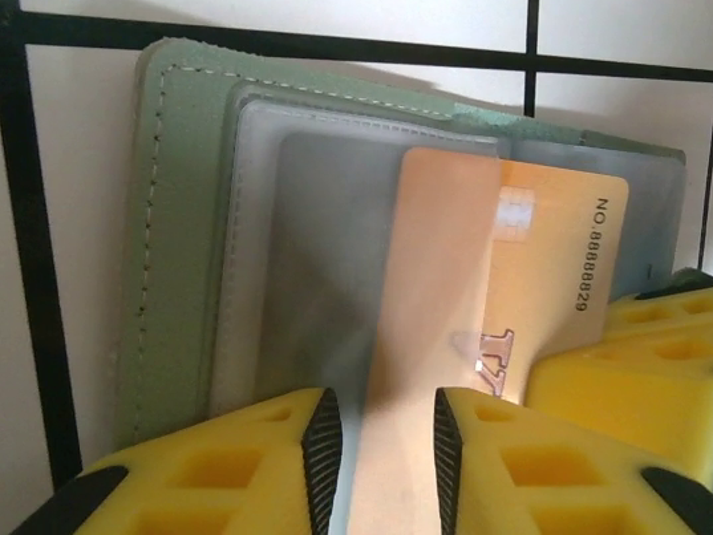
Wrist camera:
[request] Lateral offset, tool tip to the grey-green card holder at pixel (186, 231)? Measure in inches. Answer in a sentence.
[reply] To be in line with the grey-green card holder at pixel (186, 231), the fingertips should slide 1.1 inches to the left.
